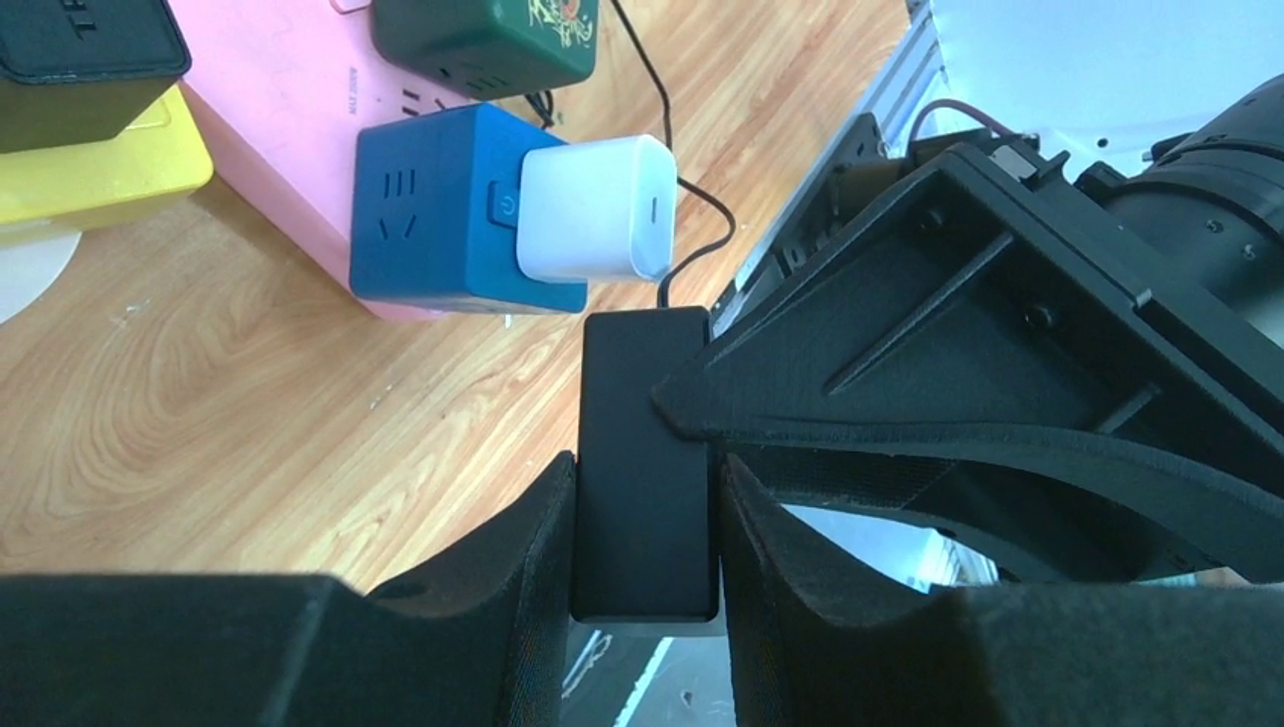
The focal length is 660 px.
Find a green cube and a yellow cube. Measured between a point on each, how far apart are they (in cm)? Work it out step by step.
Green cube: at (485, 38), depth ≈ 20.5 cm
Yellow cube: at (90, 150), depth ≈ 13.4 cm
Gap in the image plane ≈ 8.7 cm
Depth gap = 20.5 − 13.4 = 7.1 cm
Distance = √(gap in the image plane² + depth gap²) = √(8.7² + 7.1²) = 11.2 cm
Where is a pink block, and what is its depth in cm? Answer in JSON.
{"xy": [288, 106], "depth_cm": 20.2}
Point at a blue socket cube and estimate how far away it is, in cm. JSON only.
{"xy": [432, 211], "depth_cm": 20.0}
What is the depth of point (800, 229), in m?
0.50
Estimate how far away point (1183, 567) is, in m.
0.14
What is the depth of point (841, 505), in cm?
17.5
